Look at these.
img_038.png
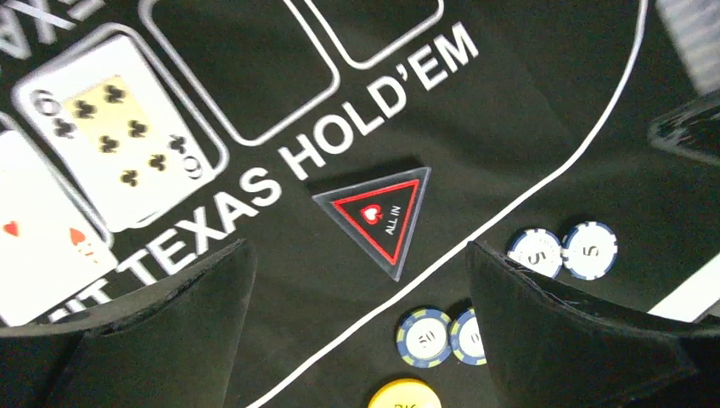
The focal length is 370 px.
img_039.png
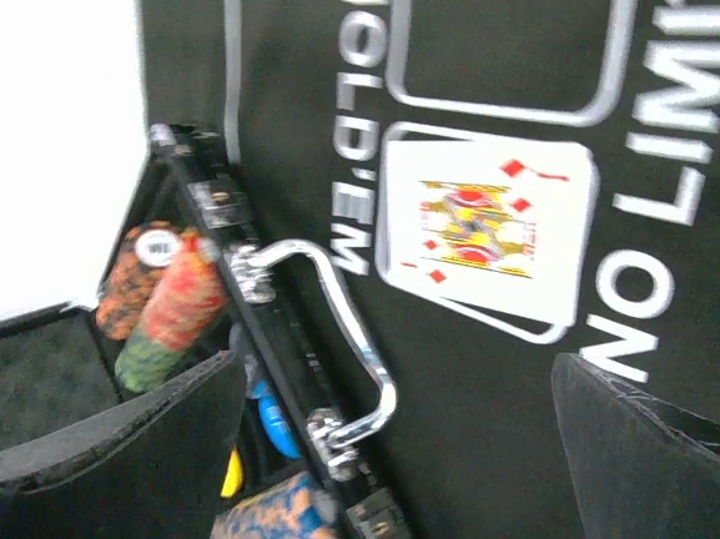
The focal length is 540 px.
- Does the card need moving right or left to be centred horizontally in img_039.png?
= left
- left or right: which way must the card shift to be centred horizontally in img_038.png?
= right
